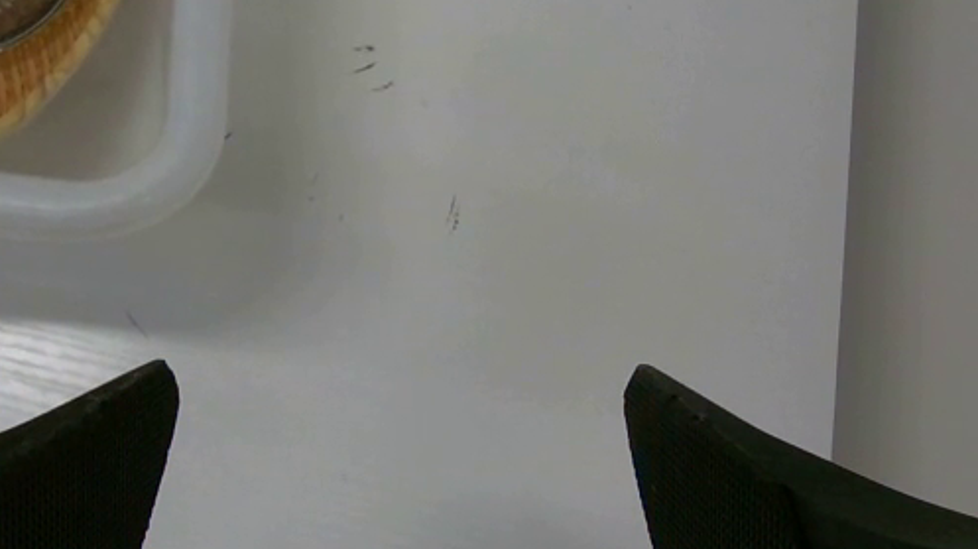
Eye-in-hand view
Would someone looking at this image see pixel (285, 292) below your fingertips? No.
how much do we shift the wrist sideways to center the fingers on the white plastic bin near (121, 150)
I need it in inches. From here, 5.4 inches to the left.
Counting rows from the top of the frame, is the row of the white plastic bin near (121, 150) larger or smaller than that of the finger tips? The row number is smaller for the white plastic bin near (121, 150).
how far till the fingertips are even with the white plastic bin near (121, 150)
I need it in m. 0.193 meters more.
